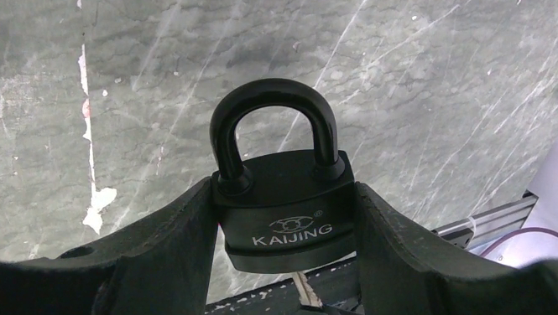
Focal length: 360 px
Query: dist the surface at <546, 4> to the surface at <33, 19>? Use a full sentence.
Result: The 3D distance between the surface at <546, 4> and the surface at <33, 19> comes to 40.7 cm.
Query: In this picture, how far from the camera is the surface at <149, 208>? Use a full sentence.
Result: By my estimate, the surface at <149, 208> is 23.6 cm from the camera.
Query: The surface at <490, 134> to the surface at <149, 208>, how far? Use a full sentence.
Result: The surface at <490, 134> and the surface at <149, 208> are 36.9 cm apart.
Query: For this image, determine the depth of the surface at <154, 141>. Use a full sentence.
Result: In camera coordinates, the surface at <154, 141> has a depth of 21.3 cm.
Query: Say the depth of the surface at <200, 161>. Use a full sentence.
Result: Along the camera's viewing axis, the surface at <200, 161> is 23.5 cm out.
Query: What's the length of the vector from the surface at <294, 95> to the surface at <200, 161>? Use a full sentence.
Result: The vector from the surface at <294, 95> to the surface at <200, 161> has a length of 13.7 cm.
Query: Could you estimate how far the surface at <294, 95> is from the camera? Use a full sentence.
Result: The surface at <294, 95> appears at a camera distance of 11.2 cm.
Query: Tell me which of the surface at <33, 19> and the surface at <546, 4> is more distant from the lens. Use a full sentence.
Result: Measured from the camera, the farther of the surface at <33, 19> and the surface at <546, 4> is the surface at <546, 4>.
